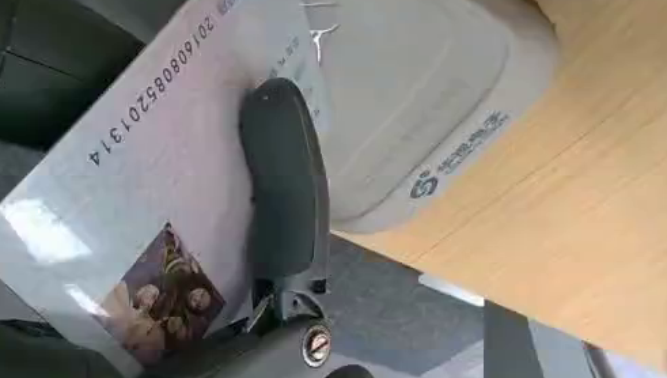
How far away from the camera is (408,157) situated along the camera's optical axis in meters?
0.166

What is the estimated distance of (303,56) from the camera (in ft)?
0.445

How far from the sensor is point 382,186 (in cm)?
17.3

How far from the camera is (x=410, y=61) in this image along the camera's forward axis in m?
0.145

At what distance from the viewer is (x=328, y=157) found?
16.2 centimetres

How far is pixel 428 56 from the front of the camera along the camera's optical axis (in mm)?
144

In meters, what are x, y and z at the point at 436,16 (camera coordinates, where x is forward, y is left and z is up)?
(0.137, -0.023, 0.039)

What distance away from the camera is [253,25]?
0.118 meters

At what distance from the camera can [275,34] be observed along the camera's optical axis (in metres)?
0.125

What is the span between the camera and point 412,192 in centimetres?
17.8
